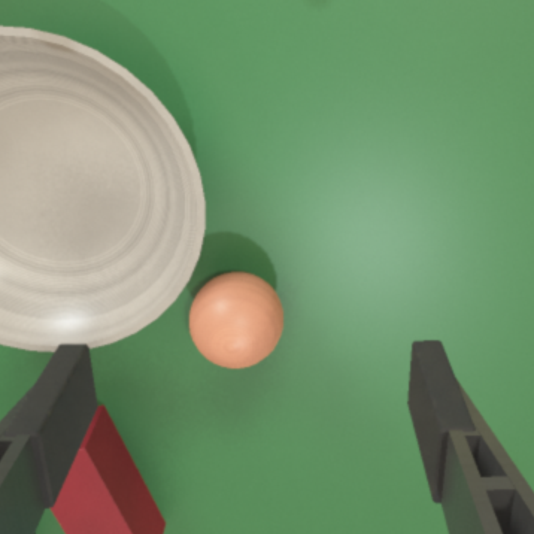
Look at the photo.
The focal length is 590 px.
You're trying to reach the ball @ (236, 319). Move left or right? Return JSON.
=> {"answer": "left"}
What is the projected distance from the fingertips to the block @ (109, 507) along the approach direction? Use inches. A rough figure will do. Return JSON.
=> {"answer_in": 4}
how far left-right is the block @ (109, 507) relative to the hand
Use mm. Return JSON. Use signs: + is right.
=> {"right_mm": -78}
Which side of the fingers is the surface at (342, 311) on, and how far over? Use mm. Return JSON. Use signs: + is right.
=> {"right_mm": 31}
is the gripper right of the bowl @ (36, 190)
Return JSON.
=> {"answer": true}
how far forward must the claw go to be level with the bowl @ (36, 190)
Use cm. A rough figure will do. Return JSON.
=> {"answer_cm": 12}
